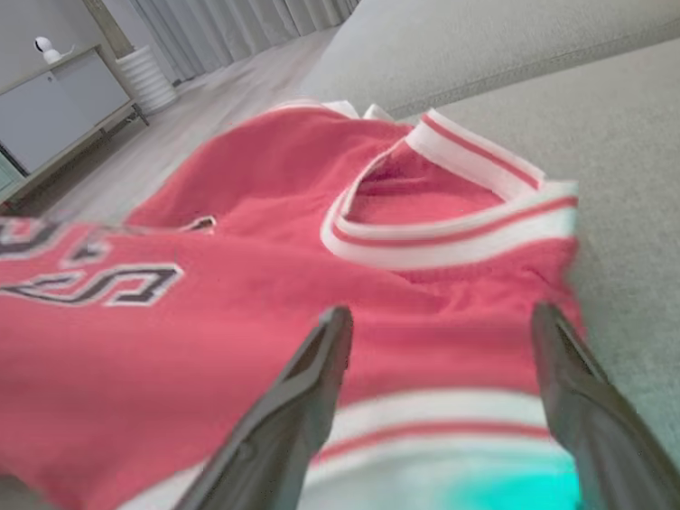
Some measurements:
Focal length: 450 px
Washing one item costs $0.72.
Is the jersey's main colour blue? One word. Red
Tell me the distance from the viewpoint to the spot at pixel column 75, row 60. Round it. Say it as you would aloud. Two hundred seventy-three centimetres.
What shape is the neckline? V-shaped
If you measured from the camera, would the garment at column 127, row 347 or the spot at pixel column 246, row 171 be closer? The garment at column 127, row 347.
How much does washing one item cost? Washing one item costs $0.72.
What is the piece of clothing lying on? A light grey sofa
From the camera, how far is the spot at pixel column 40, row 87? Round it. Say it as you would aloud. Two hundred forty-nine centimetres.
